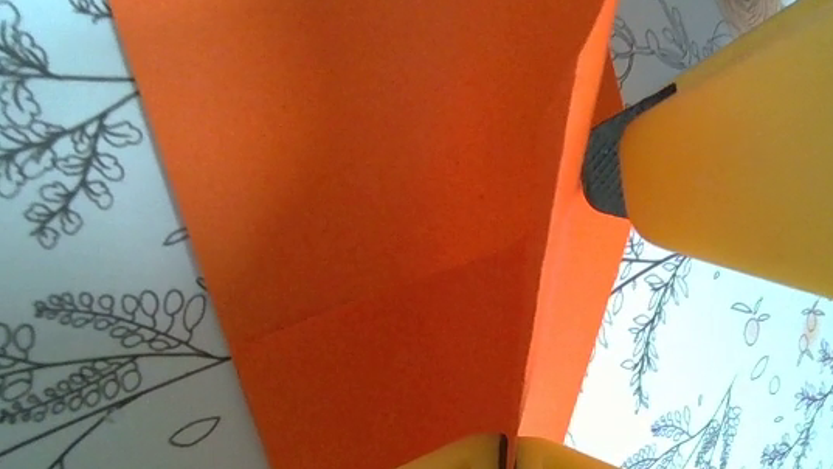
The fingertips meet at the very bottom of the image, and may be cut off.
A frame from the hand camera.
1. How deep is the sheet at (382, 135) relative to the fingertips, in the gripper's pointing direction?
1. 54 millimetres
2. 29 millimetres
2. 29 millimetres
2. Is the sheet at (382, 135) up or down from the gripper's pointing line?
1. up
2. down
1. up
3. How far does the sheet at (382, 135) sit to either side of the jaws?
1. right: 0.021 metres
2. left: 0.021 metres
2. left: 0.021 metres
